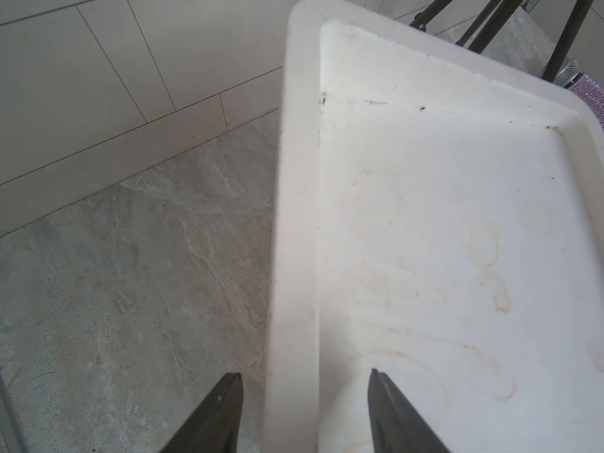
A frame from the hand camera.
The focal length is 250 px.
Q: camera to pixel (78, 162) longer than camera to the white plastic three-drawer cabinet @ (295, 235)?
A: yes
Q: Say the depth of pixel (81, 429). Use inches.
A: 10.6 inches
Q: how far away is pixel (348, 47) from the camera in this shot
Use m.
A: 0.122 meters
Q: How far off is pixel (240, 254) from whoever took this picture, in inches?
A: 13.7 inches
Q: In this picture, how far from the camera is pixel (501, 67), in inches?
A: 5.7 inches
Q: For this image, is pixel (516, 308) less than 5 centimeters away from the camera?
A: no
